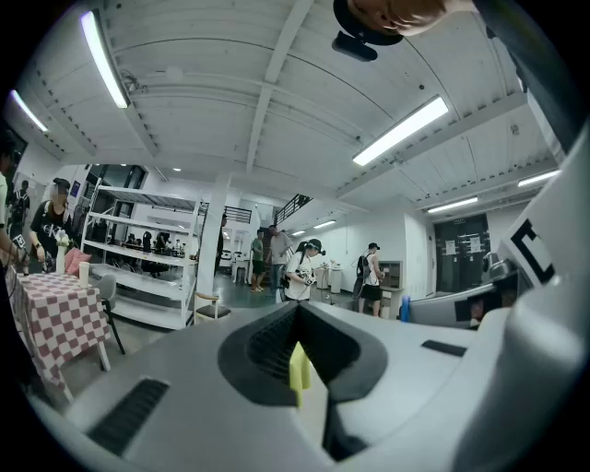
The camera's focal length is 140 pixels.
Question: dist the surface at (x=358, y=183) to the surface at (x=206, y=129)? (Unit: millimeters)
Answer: 2724 millimeters.

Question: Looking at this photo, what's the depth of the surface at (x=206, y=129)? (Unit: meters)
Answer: 1.508 meters.

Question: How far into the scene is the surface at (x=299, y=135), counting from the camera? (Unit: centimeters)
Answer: 166.9 centimeters.

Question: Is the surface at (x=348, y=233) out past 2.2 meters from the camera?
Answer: Yes.

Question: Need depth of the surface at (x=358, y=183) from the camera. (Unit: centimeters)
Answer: 247.4 centimeters.

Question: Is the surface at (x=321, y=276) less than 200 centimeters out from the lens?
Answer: No.

